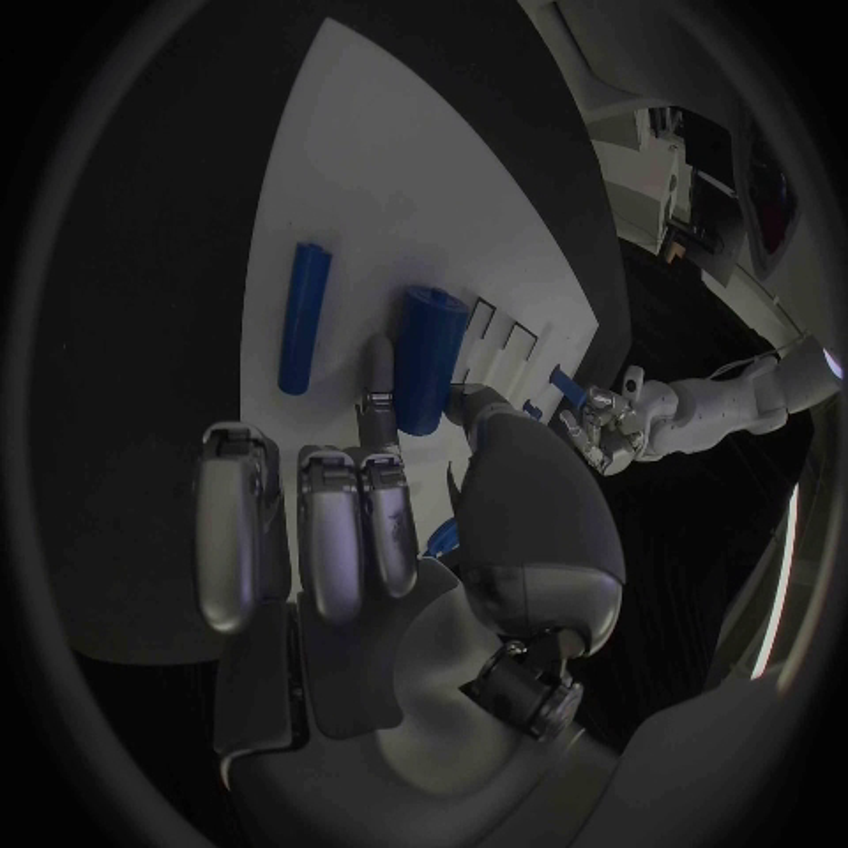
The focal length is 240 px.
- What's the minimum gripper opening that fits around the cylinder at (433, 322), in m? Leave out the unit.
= 0.027
